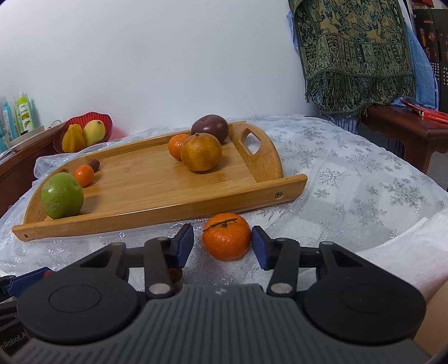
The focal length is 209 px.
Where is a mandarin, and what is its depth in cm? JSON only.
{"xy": [226, 236], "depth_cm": 14.5}
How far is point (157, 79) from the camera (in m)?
0.634
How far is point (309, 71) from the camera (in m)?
0.597
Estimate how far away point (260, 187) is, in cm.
18.4
